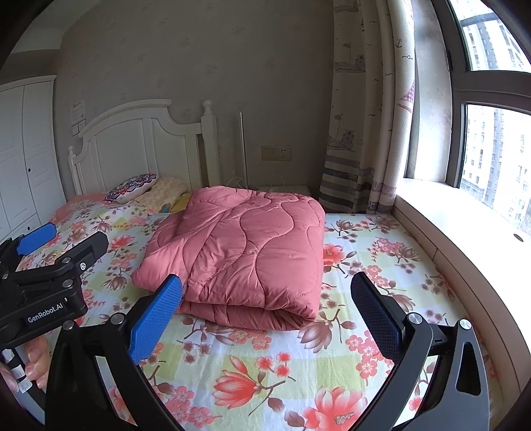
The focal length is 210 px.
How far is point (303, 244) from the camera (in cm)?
23.0
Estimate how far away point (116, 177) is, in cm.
120.0
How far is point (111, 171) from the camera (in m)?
1.18
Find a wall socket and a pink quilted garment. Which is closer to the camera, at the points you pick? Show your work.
Wall socket: at (281, 153), depth ~ 117.5 cm
Pink quilted garment: at (244, 252), depth ~ 21.2 cm
Comparison: 21.2 < 117.5
Closer: pink quilted garment
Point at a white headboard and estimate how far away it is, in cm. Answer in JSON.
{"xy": [135, 138], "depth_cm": 108.5}
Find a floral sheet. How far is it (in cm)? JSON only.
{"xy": [218, 377], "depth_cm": 16.9}
